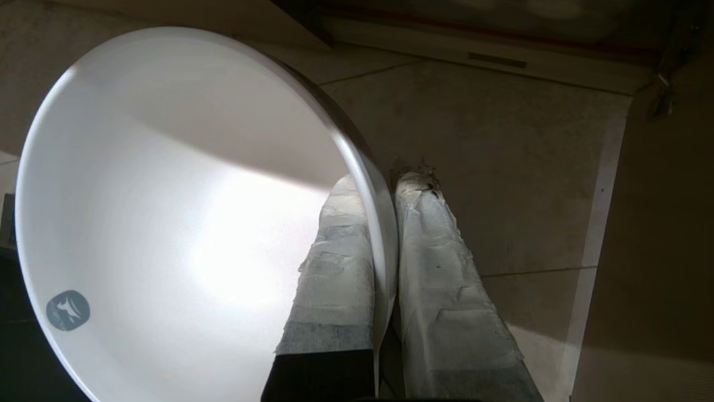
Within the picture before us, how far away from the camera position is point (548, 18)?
0.428 metres

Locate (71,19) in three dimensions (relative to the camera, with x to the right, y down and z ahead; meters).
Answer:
(-0.562, -0.357, 0.842)

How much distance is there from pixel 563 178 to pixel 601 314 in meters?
0.186

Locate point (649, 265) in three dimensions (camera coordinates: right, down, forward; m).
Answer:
(0.260, 0.058, 0.390)

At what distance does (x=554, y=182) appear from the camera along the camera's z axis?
1.969ft

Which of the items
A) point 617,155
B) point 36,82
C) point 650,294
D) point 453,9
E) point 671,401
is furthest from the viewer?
point 36,82

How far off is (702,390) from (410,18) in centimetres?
46.3

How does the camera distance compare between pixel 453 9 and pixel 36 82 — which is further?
pixel 36 82

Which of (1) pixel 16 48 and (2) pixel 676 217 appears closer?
(2) pixel 676 217

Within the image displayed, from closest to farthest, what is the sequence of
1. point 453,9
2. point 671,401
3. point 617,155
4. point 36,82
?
point 671,401
point 453,9
point 617,155
point 36,82

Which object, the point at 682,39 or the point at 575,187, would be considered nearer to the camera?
the point at 682,39

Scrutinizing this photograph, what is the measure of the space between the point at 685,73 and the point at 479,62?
233 mm

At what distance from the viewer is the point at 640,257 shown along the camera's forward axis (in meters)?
0.412

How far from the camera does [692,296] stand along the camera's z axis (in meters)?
0.303

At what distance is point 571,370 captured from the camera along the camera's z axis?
0.596m

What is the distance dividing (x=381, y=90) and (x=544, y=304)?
1.269ft

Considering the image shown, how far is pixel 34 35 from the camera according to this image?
34.51 inches

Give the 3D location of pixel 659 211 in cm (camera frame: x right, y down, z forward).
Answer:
(26.5, 0.9, 38.5)

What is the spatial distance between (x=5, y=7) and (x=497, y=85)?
100.9cm

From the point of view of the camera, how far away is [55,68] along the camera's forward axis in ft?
2.821

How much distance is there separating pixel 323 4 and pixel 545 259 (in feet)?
1.501

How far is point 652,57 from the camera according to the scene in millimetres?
457

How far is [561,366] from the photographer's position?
0.602 metres
